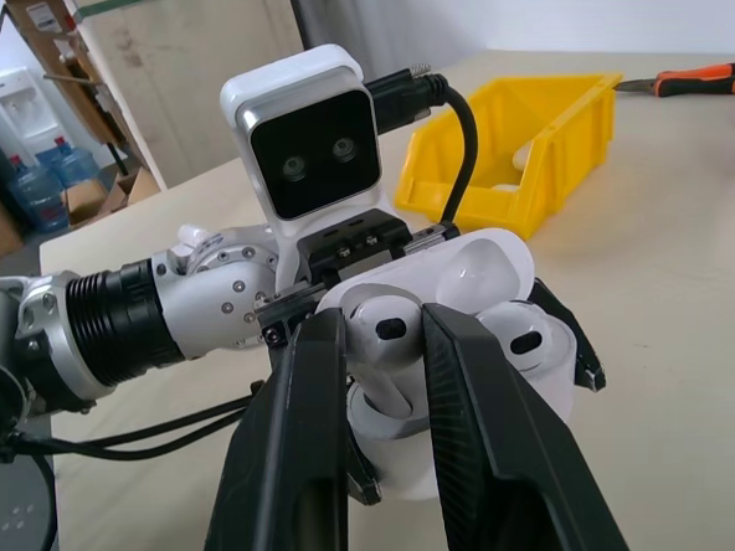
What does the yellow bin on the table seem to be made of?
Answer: It seems to be made of plastic.
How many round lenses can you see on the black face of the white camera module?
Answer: Two lenses.
Compare the depth of the earbud at pixel (380, 330) and the point at (685, 217); which is closer to the camera?
Answer: earbud at pixel (380, 330)
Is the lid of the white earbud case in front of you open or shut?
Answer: The lid of the earbud case is open.
